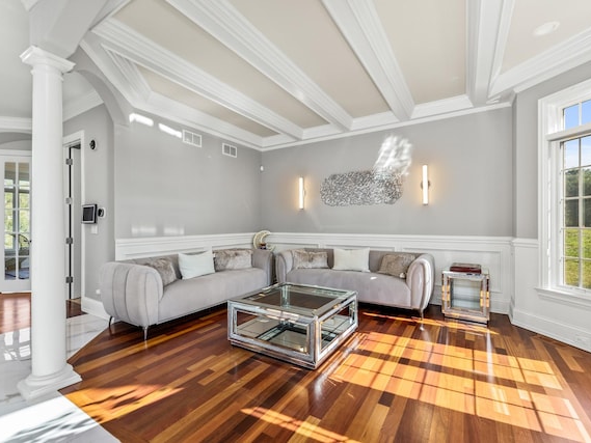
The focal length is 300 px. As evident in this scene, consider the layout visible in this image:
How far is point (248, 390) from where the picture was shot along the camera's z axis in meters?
2.14

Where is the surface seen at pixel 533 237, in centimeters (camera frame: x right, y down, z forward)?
(262, 17, 323)

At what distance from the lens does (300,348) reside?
266 cm

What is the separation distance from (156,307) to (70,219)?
259 centimetres

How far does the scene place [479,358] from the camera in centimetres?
256

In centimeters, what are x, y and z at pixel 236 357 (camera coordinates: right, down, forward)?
(-52, 120, 265)

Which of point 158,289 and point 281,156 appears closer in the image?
point 158,289

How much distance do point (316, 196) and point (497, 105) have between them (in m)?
2.92

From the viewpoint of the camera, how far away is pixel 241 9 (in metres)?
2.32

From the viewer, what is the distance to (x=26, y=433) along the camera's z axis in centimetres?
177

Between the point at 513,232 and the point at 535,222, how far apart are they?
1.58 feet

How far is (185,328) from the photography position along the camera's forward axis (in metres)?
3.39

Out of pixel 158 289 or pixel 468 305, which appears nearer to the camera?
pixel 158 289

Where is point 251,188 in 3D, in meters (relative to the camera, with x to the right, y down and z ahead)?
(-0.84, -0.64, 5.83)

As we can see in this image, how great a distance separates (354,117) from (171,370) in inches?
162

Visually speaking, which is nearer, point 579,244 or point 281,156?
point 579,244

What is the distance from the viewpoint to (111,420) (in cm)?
186

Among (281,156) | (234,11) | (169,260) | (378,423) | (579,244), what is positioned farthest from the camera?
(281,156)

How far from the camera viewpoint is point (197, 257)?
4022 millimetres

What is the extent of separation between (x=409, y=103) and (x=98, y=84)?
3683mm

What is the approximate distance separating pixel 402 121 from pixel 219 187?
10.2 ft

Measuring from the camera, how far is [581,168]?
2.91 metres

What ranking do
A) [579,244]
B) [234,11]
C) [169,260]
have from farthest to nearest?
[169,260], [579,244], [234,11]
